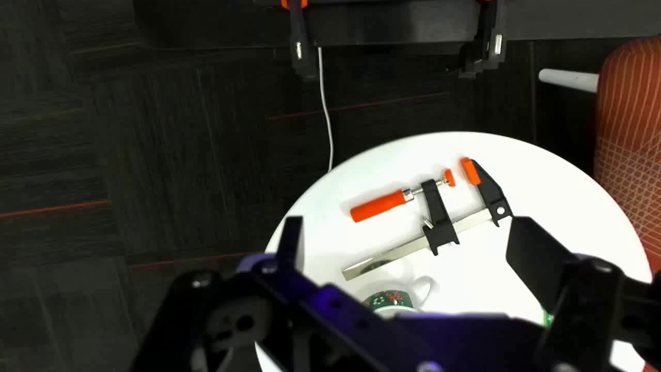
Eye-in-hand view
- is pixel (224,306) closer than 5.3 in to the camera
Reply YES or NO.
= YES
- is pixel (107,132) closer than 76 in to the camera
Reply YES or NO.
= YES
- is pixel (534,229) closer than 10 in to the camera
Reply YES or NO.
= YES
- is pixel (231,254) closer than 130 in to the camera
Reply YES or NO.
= YES
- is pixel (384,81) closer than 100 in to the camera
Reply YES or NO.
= YES
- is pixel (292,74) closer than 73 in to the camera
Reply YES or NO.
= YES
